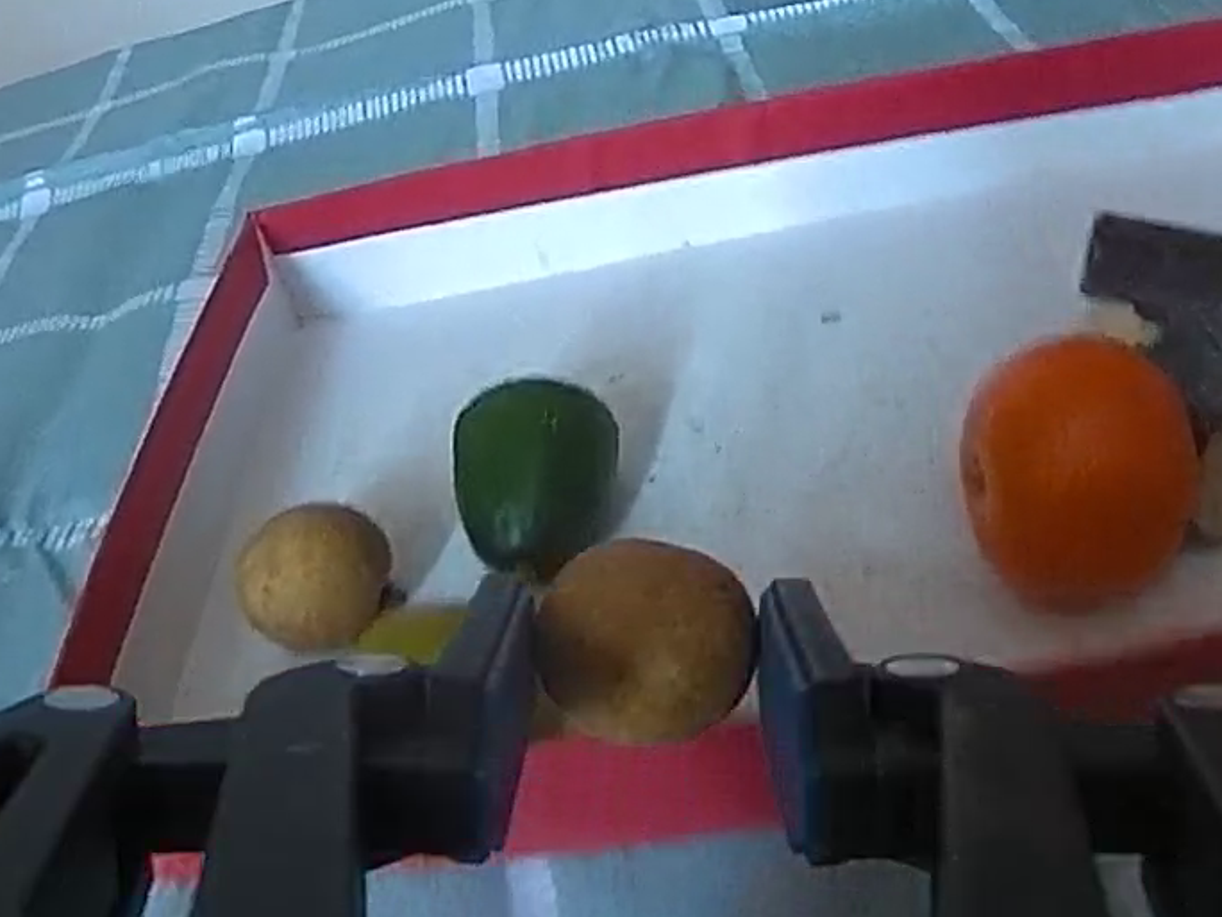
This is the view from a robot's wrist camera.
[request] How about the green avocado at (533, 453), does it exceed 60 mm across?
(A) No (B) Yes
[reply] (A) No
